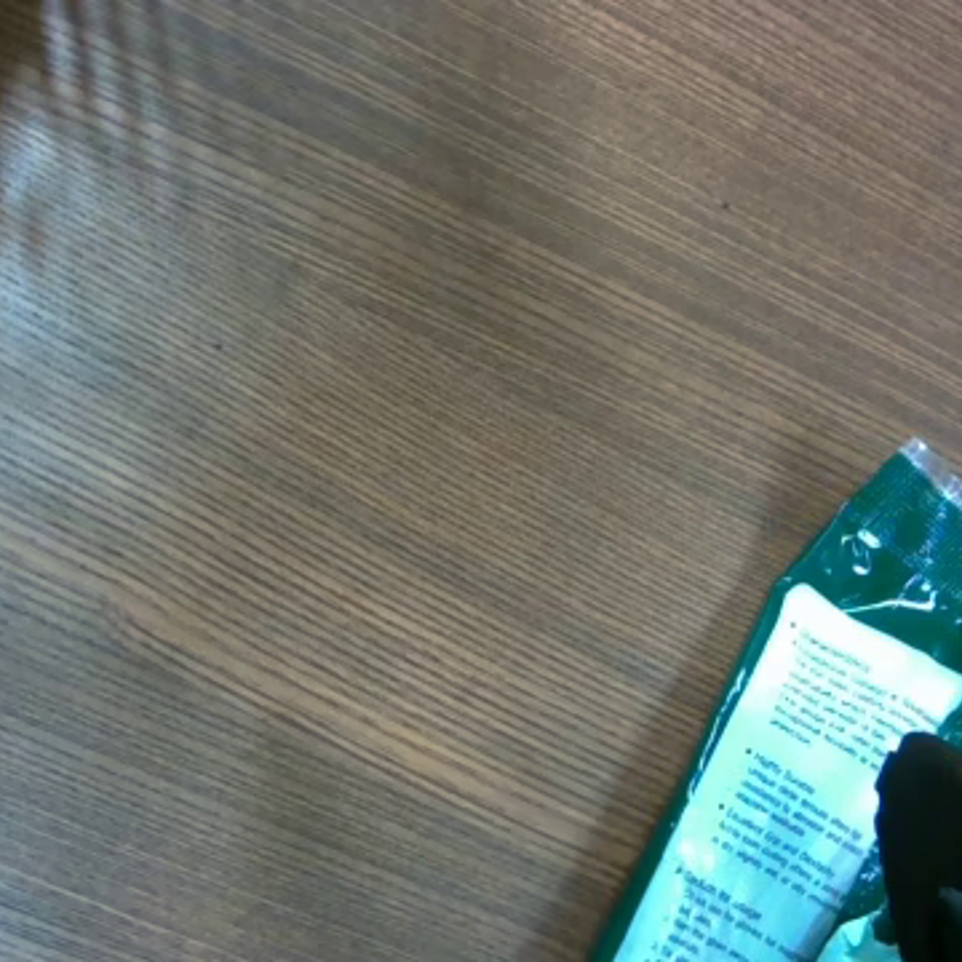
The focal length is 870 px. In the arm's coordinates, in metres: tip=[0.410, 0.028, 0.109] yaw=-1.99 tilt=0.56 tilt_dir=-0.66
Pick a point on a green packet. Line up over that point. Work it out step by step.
Green packet: pixel (933, 629)
Going straight down, the gripper lands at: (353, 660)
Gap right in the picture: about 0.153 m
Gap up in the picture: about 0.009 m
Picture right, in the arm's axes = (cos(yaw), sin(yaw)) = (cos(-1.99), sin(-1.99)) = (-0.407, -0.913)
Picture up, in the arm's axes = (-sin(yaw), cos(yaw)) = (0.913, -0.407)
Move = gap right * picture right + gap up * picture up = 0.153 * (-0.407, -0.913) + 0.009 * (0.913, -0.407) = (-0.054, -0.143) m
Target = tip + move = (0.410, 0.028) + (-0.054, -0.143) = (0.356, -0.115) m
Distance to move = sqrt((-0.054)^2 + (-0.143)^2) = 0.153 m
Lined up before the move (within 0.02 m)? 0.153 >= 0.02, so no
